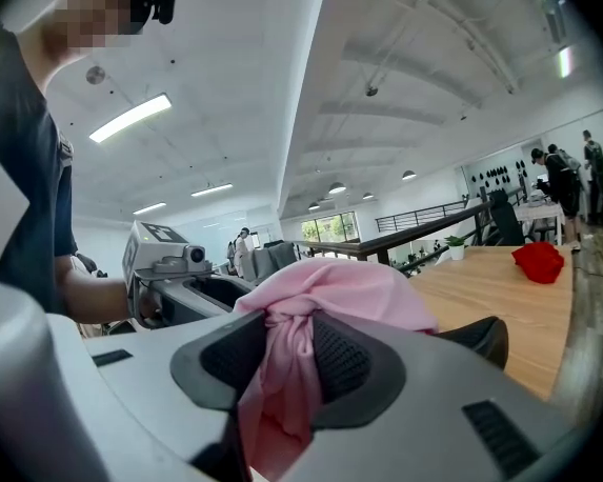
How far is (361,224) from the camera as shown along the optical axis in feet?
20.720

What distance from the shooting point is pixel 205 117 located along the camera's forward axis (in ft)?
7.582

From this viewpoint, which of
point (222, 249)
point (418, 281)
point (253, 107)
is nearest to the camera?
point (418, 281)

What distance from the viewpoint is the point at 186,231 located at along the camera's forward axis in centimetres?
471.4

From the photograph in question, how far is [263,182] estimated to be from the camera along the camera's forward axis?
5211mm

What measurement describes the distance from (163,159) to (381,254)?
4.987 m

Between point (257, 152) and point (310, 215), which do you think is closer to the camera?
point (257, 152)

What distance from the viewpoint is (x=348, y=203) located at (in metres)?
6.254

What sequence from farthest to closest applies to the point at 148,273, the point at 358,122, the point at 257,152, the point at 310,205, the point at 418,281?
1. the point at 310,205
2. the point at 257,152
3. the point at 358,122
4. the point at 418,281
5. the point at 148,273

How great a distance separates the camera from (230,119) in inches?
102.66

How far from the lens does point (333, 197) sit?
242.91 inches

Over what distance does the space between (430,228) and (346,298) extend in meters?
1.295

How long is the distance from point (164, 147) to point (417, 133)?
23.880 feet

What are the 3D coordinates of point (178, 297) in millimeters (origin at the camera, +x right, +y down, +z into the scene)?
(-109, 52, 117)

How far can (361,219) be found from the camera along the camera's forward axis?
20.756ft

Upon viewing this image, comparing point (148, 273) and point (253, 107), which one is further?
point (253, 107)

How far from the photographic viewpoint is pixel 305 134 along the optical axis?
4.844ft

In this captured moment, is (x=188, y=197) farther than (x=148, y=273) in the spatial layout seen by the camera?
Yes

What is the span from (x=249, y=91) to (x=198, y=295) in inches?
132.63

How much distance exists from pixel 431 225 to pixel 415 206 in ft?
18.423

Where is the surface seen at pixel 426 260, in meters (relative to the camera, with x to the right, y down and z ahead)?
(0.956, 0.155, 1.060)

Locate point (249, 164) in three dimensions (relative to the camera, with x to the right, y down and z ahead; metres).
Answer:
(-1.617, -2.420, 4.590)

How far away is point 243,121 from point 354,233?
5361mm
